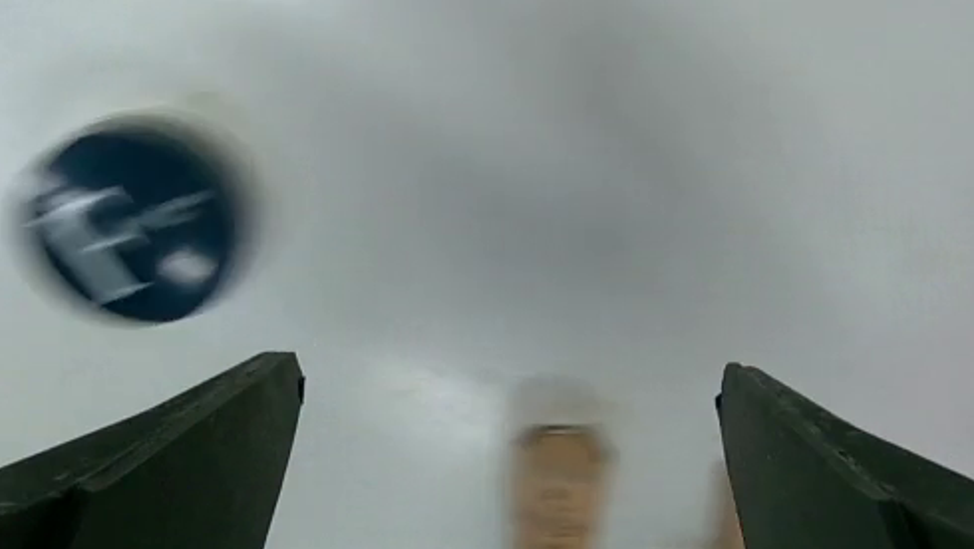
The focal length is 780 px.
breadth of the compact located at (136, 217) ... 2.6 in
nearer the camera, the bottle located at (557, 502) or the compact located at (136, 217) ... the compact
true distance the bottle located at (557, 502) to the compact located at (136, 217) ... 7.0 in
